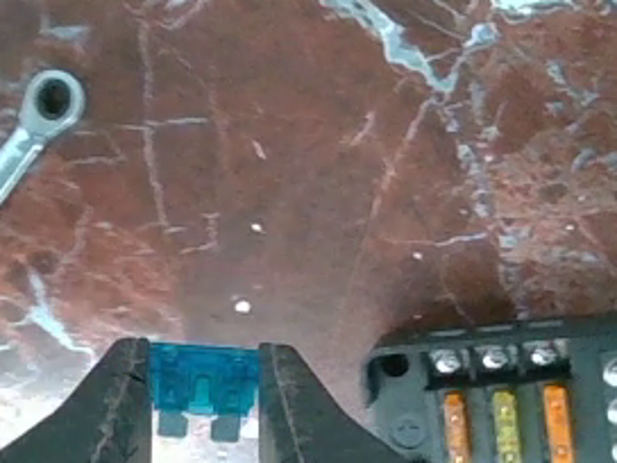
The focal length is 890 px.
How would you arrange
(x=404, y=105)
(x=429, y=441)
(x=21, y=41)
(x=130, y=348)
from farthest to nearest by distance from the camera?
(x=21, y=41)
(x=404, y=105)
(x=429, y=441)
(x=130, y=348)

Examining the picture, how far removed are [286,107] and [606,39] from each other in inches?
3.53

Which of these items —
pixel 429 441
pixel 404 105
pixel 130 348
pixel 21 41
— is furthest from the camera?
pixel 21 41

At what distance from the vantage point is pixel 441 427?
0.778ft

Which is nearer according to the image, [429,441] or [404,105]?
[429,441]

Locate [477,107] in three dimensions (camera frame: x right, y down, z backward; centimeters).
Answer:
(4.7, -3.5, -25.8)

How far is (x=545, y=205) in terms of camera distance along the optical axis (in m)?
0.256

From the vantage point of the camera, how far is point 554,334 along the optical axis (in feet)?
0.771

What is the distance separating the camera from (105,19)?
0.277 meters

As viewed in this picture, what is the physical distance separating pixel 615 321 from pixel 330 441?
158mm

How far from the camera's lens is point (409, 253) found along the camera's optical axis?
26.3cm

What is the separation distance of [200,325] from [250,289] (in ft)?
0.065

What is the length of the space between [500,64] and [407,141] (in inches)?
1.30

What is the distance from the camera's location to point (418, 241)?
26.2 cm

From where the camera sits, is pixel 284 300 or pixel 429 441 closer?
pixel 429 441

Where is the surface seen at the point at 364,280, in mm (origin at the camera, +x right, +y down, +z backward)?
(16, 14, -265)

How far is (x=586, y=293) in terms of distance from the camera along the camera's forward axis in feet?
0.836

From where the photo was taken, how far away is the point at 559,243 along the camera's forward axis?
25.6 cm

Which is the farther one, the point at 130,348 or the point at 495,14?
the point at 495,14

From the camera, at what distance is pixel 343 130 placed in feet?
0.869

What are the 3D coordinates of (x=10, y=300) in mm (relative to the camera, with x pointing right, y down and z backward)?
(-99, 23, -287)

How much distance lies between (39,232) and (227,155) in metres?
0.068

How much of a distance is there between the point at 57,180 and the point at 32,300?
0.040 metres
